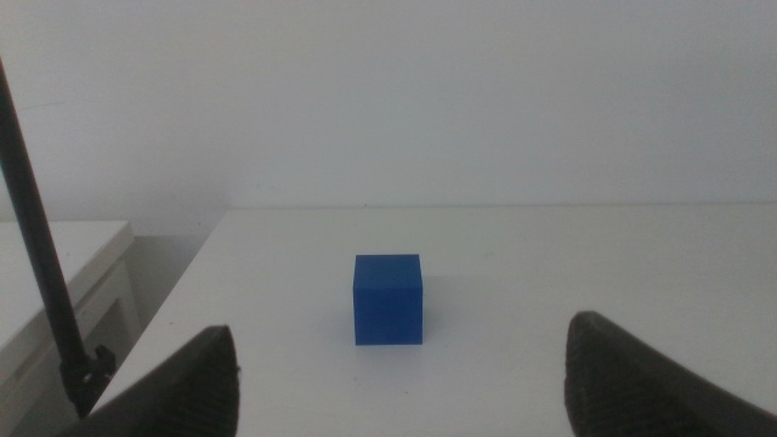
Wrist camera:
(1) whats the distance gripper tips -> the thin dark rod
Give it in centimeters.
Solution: 39.9 centimetres
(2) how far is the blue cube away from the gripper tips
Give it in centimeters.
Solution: 29.7 centimetres
